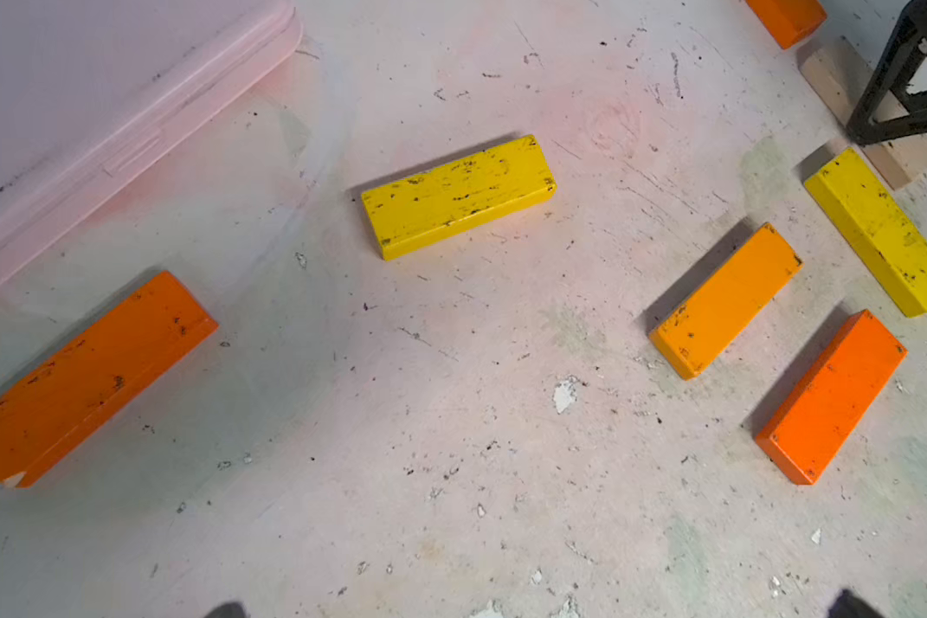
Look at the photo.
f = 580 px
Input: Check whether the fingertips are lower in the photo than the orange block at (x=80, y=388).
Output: yes
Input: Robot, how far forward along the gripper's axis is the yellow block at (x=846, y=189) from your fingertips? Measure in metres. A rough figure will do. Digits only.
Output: 0.24
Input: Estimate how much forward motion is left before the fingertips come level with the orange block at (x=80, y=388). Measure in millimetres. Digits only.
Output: 122
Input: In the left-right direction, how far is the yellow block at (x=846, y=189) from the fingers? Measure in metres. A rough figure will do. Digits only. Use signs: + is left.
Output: -0.17
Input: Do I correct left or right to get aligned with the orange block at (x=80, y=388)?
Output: left
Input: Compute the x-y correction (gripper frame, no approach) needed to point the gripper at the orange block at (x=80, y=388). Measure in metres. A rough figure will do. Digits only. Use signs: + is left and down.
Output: [0.18, 0.05]
